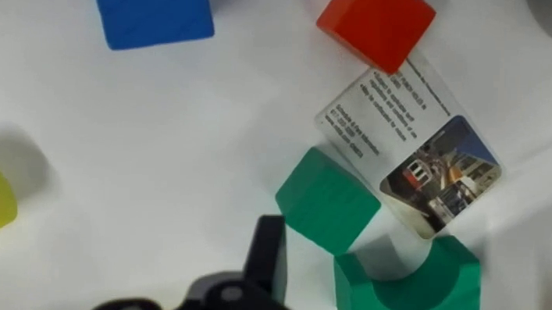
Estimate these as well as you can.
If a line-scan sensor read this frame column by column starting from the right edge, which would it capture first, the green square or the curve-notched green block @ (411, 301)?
the curve-notched green block
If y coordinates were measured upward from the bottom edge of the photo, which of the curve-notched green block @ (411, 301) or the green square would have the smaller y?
the curve-notched green block
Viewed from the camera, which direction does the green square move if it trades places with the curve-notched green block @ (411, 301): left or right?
right
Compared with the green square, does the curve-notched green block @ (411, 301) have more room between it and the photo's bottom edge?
no
